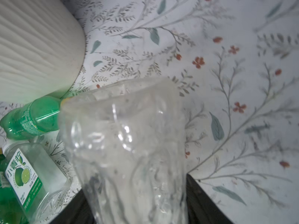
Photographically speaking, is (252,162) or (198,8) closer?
(252,162)

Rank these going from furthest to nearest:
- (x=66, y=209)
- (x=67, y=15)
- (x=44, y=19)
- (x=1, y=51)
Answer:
1. (x=67, y=15)
2. (x=44, y=19)
3. (x=1, y=51)
4. (x=66, y=209)

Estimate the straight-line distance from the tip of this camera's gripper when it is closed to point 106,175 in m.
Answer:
0.028

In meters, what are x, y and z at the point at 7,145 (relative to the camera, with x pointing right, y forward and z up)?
(-0.275, 0.229, -0.060)

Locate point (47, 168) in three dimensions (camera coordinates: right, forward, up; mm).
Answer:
(-178, 211, -92)

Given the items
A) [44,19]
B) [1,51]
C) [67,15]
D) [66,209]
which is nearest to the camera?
[66,209]

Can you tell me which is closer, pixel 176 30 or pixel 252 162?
pixel 252 162

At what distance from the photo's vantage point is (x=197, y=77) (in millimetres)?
187

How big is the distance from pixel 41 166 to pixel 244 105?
0.322 m

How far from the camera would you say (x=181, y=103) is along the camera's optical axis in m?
0.187

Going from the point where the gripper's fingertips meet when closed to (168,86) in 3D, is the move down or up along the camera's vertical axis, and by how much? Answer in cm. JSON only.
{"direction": "up", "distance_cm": 8.6}

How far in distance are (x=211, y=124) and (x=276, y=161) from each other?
72 mm

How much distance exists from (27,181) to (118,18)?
0.324m

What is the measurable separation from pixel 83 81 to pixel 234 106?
0.266 metres

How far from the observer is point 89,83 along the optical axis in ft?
0.811

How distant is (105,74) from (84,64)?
0.206ft

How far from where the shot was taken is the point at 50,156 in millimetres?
245

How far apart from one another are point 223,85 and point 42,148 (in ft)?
1.113

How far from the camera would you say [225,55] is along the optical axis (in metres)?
0.180

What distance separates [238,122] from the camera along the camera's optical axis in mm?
163

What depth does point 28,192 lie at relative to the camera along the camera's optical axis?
0.630 feet

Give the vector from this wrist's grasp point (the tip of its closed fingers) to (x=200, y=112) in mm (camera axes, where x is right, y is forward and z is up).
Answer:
(77, 82, 48)

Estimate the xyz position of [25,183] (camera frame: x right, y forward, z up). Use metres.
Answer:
(-0.204, 0.198, -0.111)

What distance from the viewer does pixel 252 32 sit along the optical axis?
0.175 m

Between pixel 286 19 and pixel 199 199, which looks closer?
pixel 199 199

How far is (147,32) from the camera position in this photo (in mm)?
225

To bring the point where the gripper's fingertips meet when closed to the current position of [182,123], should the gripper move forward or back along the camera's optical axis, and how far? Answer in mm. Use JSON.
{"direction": "forward", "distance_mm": 87}
